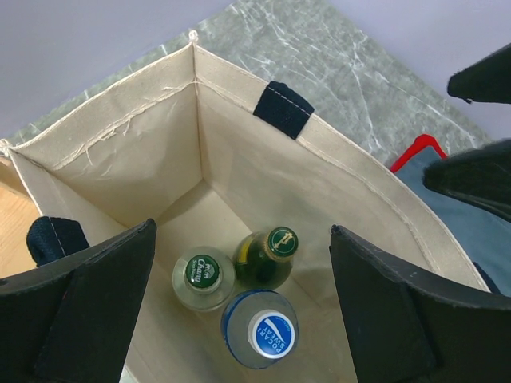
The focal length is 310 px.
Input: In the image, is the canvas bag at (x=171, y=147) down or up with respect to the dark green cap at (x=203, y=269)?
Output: Up.
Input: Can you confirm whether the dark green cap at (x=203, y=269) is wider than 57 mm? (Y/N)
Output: N.
